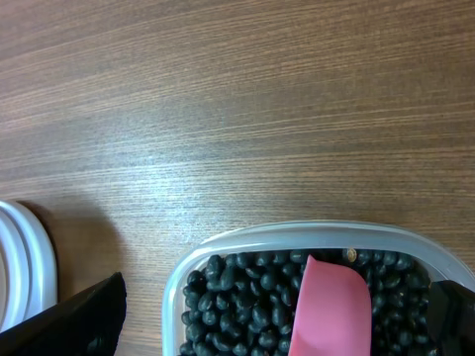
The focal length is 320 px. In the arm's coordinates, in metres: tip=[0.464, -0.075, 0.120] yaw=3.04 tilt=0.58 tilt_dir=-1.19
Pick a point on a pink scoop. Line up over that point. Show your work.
Pink scoop: pixel (330, 307)
Where the gripper would land: (326, 254)
Offset right in the image ≈ 0.004 m
Offset up in the image ≈ -0.022 m
Image right, in the arm's axes = (cos(yaw), sin(yaw)) = (cos(3.04), sin(3.04)) = (-0.995, 0.101)
Image up, in the arm's axes = (-sin(yaw), cos(yaw)) = (-0.101, -0.995)
Move = offset right * image right + offset up * image up = 0.004 * (-0.995, 0.101) + (-0.022) * (-0.101, -0.995) = (-0.002, 0.022) m
Goal = tip + move = (0.464, -0.075) + (-0.002, 0.022) = (0.462, -0.053) m
Distance to move = sqrt((-0.002)^2 + 0.022^2) = 0.022 m
Lined up already (within 0.02 m)? 0.022 >= 0.02, so no
